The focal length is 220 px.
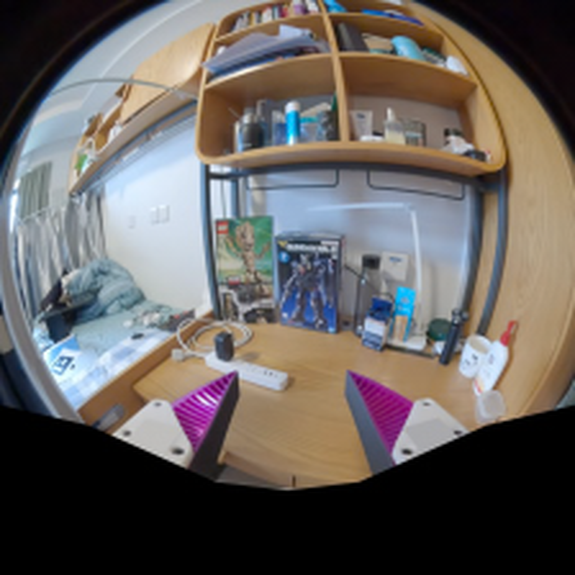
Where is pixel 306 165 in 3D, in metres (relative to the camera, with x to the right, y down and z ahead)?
(0.054, -0.350, 0.581)

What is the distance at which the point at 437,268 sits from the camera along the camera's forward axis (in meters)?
0.647

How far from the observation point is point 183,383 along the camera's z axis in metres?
0.480

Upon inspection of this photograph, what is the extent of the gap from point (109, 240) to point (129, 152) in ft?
2.874

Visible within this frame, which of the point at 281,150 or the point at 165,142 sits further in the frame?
the point at 165,142

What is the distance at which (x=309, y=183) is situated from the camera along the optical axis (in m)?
0.732

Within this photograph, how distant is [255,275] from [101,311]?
48.19 inches

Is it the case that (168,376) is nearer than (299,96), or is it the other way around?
(168,376)

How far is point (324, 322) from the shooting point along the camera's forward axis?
69.3 cm

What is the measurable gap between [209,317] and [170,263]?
1.843ft

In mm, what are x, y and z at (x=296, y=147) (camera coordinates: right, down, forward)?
(19, -316, 440)

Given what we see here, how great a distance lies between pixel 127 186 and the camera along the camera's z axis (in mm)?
1125

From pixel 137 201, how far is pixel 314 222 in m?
1.155

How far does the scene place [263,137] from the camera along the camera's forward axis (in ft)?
1.699

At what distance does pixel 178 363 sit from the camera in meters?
0.557

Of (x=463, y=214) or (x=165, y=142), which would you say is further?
(x=165, y=142)

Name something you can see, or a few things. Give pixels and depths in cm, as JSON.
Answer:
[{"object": "bare wooden desktop", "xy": [296, 432], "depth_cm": 36.5}]

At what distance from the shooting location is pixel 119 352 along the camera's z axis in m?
0.611
